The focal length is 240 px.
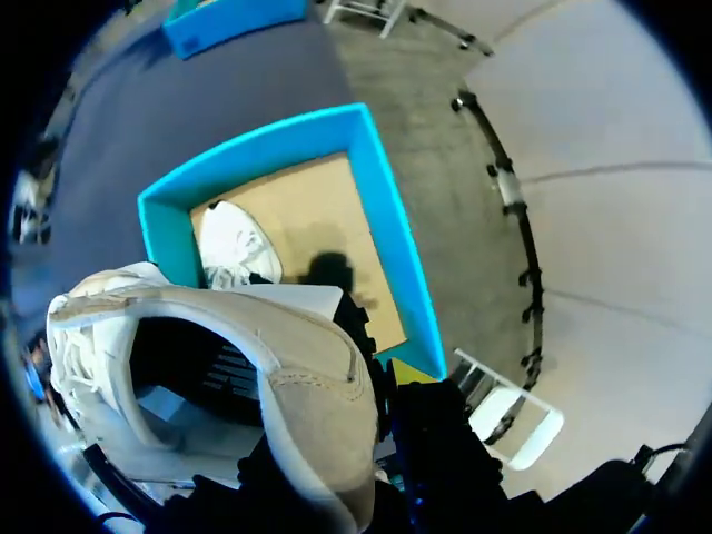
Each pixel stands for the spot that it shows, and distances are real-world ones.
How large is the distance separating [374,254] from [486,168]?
136.5 cm

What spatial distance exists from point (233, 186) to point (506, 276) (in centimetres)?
165.2

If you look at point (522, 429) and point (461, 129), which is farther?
point (522, 429)

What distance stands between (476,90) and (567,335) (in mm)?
1868

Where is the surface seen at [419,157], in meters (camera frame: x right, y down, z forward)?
(0.274, -0.655, 1.186)

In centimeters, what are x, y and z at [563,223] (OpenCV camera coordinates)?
(116.2, -30.6, 104.0)

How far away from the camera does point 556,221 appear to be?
3.570 feet

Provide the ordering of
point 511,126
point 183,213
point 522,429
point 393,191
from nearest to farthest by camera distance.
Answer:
point 393,191, point 183,213, point 511,126, point 522,429

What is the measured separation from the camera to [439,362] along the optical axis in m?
0.288

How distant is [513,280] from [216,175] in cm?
176.4

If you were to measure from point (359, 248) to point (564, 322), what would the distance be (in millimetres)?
1765

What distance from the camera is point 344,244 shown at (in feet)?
1.218

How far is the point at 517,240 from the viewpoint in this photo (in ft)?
4.754

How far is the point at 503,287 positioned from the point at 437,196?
801mm

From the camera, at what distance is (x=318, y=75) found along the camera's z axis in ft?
1.039

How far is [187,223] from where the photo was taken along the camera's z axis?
28.9 centimetres

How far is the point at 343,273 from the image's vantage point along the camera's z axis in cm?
37.8

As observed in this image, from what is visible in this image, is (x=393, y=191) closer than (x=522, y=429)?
Yes

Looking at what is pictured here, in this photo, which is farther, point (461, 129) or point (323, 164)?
point (461, 129)

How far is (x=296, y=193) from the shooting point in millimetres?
341

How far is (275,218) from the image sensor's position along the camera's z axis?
13.39 inches

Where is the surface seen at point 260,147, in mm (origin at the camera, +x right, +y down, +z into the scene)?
(-132, -152, 229)

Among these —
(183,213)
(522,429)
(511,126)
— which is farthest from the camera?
(522,429)
